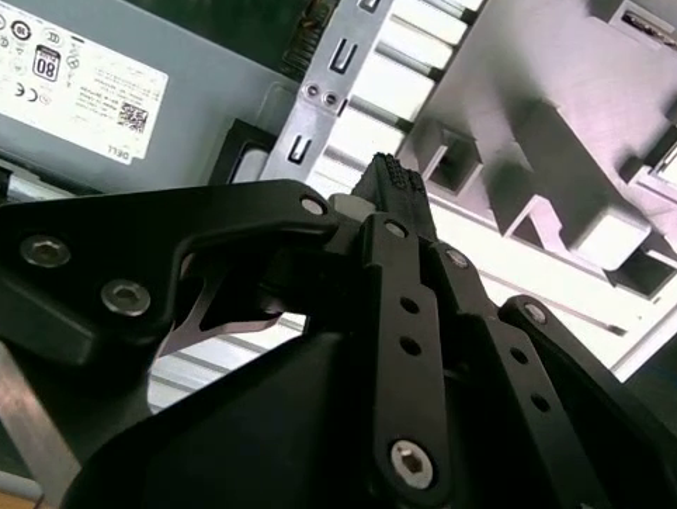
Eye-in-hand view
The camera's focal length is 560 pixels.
Q1. Checking: how far is the point at (503, 96) from my camera right now? (Unit: inches) Return JSON.
A1. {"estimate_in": 13.8}

Q2. What's the depth of the point at (528, 13) in this frame? (Unit: inches) Return JSON.
A2. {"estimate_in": 12.6}

Q3. Okay, the point at (389, 466) versus the point at (542, 58): which one's closer to the camera? Return JSON.
A3. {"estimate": "point at (389, 466)"}

